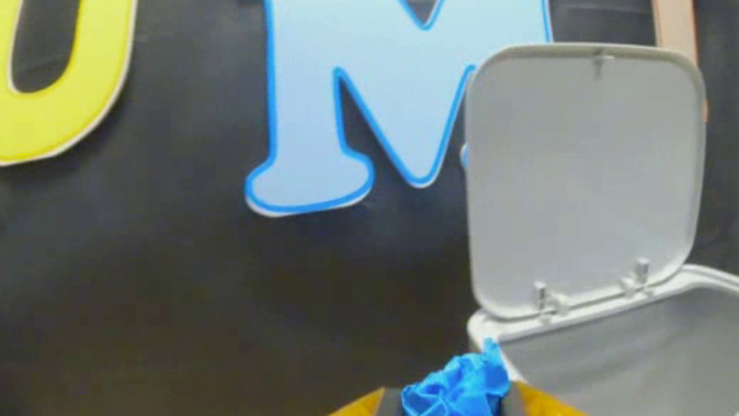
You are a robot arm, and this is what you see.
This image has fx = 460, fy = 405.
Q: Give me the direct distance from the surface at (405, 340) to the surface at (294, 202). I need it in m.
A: About 0.213 metres.
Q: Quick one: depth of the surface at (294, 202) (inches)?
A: It's about 18.3 inches away.
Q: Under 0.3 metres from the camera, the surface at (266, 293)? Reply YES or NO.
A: NO
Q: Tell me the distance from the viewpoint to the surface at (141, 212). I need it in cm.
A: Roughly 45.1 centimetres from the viewpoint.
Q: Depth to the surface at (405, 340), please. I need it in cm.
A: About 49.7 centimetres.
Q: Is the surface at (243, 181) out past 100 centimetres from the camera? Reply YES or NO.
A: NO
